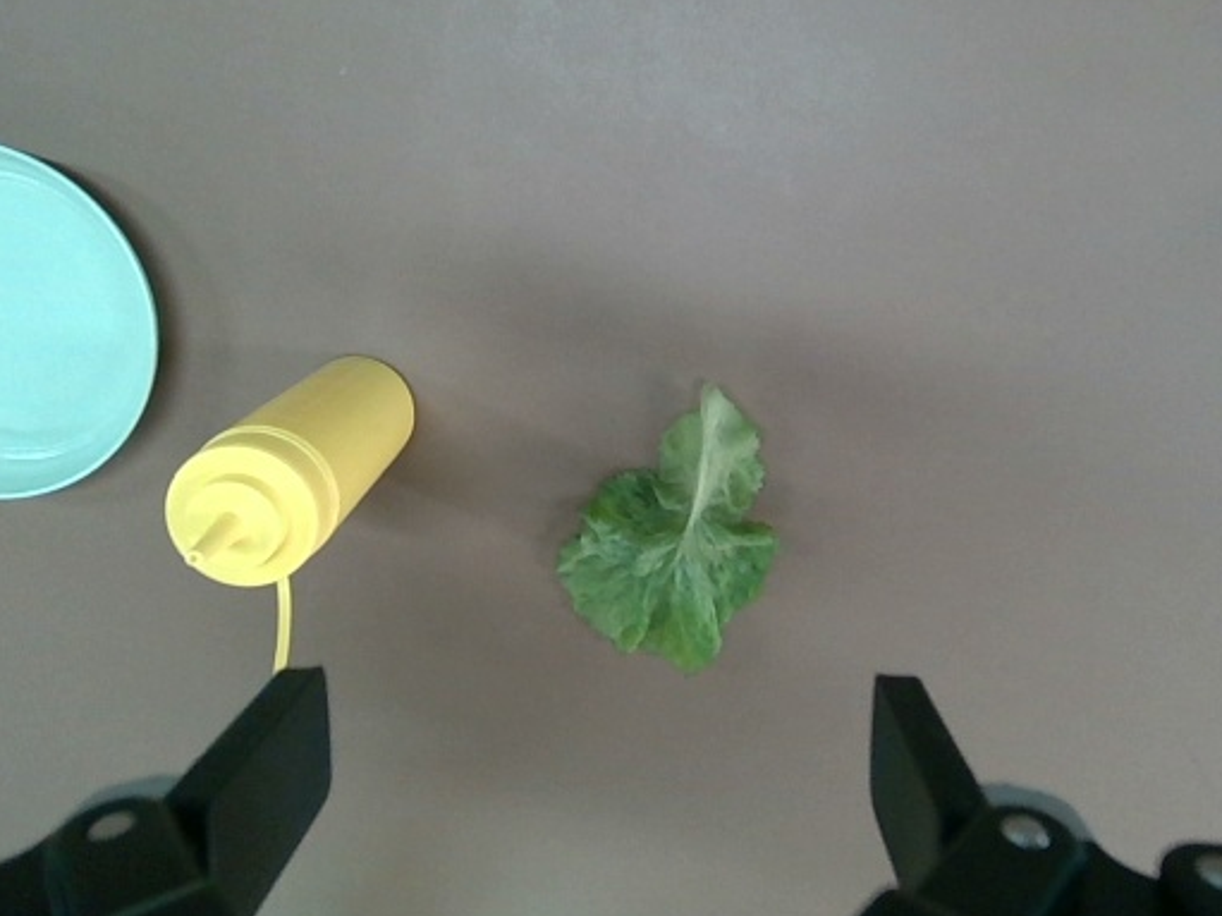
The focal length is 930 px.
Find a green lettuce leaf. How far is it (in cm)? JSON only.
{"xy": [661, 563], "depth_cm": 52.9}
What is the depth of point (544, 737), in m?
0.576
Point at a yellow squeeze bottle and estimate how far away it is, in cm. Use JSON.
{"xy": [264, 496], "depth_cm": 36.3}
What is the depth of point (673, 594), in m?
0.535
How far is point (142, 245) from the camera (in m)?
0.512
